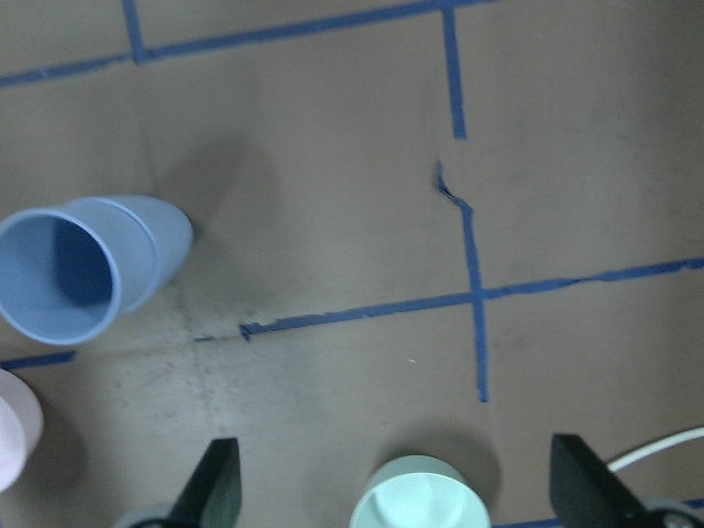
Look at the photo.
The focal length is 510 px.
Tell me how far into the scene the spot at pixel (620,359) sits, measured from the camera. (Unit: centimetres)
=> 44.6cm
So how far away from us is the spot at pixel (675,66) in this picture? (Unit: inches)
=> 15.5in
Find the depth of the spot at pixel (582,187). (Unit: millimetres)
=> 414mm
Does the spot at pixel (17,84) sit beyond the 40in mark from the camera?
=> no
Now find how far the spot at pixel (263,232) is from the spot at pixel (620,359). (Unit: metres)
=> 0.330m
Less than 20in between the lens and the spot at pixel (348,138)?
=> yes
